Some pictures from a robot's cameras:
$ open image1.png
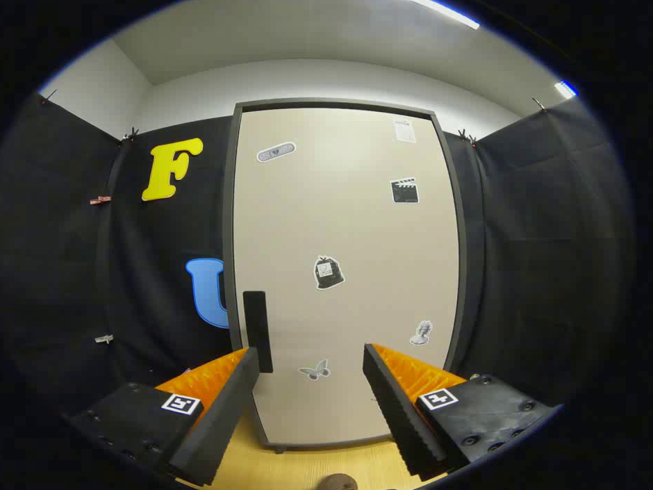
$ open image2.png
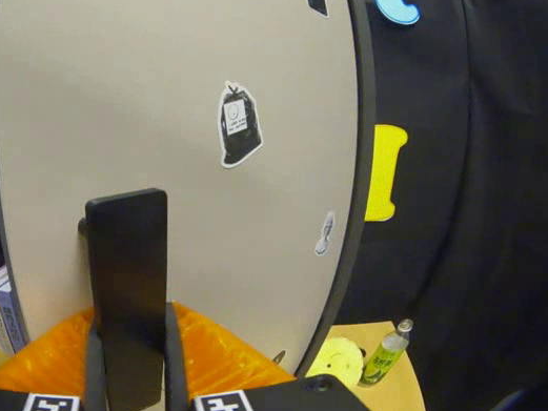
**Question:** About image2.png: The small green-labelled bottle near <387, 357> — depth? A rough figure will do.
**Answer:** approx. 51 cm

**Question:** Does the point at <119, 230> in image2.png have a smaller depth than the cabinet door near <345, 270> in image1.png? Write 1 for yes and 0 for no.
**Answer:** 1

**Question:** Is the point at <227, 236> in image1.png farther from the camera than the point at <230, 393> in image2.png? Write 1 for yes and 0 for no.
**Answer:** 1

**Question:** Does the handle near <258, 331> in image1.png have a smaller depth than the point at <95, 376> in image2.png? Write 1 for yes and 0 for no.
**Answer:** 0

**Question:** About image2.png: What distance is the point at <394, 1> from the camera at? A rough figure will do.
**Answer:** approx. 75 cm

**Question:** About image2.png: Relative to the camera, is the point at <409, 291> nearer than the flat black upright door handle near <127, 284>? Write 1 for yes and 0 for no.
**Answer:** 0

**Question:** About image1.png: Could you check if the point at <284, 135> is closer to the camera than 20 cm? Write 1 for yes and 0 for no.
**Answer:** 0

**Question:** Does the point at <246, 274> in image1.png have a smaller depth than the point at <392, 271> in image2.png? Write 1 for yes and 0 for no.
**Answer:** 1

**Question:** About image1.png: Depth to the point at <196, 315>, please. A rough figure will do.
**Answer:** approx. 71 cm

